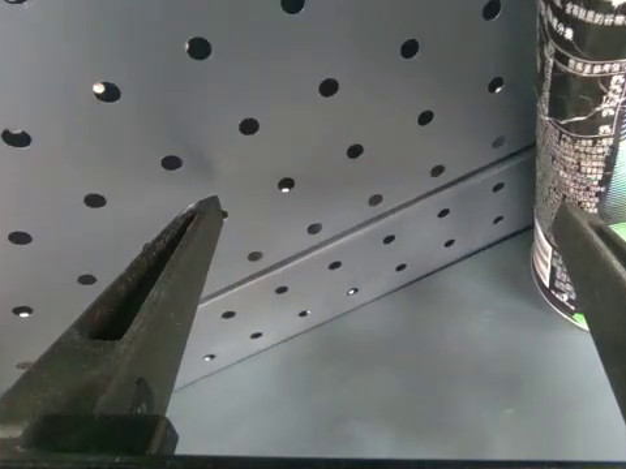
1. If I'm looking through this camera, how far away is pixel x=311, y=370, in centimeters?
20.0 cm
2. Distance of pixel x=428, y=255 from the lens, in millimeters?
193 mm
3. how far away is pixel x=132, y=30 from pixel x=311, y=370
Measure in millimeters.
153 mm
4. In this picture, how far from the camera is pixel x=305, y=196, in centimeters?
15.1 cm
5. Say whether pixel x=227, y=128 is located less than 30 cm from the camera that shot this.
Yes
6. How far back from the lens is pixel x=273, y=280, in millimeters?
178 mm
